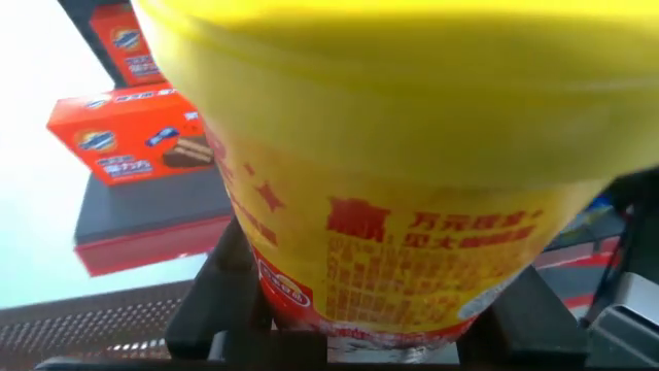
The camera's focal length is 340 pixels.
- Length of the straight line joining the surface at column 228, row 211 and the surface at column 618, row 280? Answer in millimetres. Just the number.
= 635
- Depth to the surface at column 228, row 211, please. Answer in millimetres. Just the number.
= 383
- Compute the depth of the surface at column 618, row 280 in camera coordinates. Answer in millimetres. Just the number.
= 559
